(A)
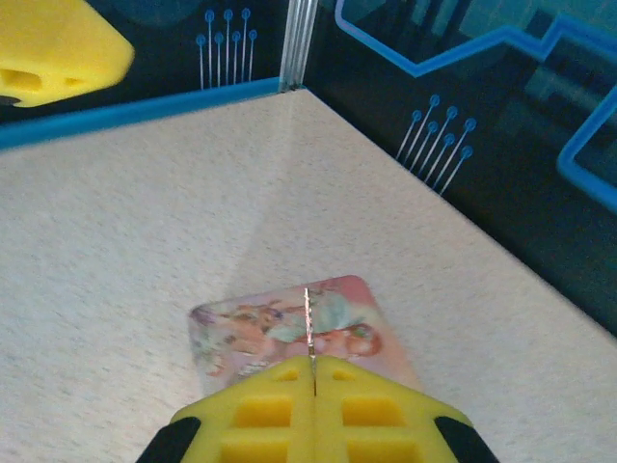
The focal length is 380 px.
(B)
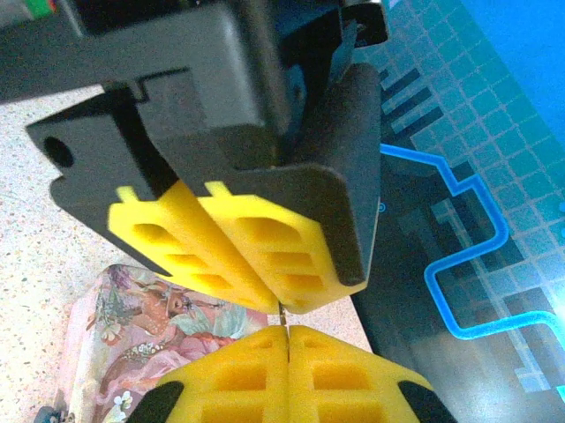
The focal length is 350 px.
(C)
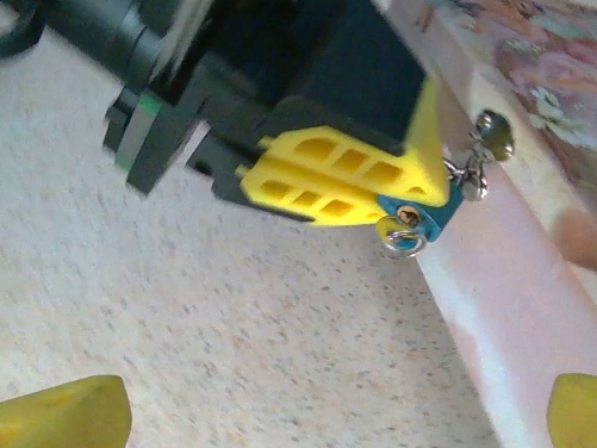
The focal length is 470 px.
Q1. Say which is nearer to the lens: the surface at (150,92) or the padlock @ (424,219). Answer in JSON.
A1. {"estimate": "surface at (150,92)"}

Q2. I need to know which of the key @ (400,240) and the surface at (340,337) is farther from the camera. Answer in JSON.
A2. {"estimate": "surface at (340,337)"}

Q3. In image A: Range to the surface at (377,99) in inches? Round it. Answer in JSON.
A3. {"estimate_in": 28}

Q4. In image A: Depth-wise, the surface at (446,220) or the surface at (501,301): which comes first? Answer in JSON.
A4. {"estimate": "surface at (501,301)"}

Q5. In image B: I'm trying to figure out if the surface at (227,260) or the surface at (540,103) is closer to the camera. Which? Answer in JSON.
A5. {"estimate": "surface at (227,260)"}

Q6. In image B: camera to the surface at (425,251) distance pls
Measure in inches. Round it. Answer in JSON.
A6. {"estimate_in": 24}

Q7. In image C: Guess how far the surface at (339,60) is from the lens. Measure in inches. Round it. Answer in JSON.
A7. {"estimate_in": 5}

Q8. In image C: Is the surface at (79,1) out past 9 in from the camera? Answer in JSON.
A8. {"estimate": false}

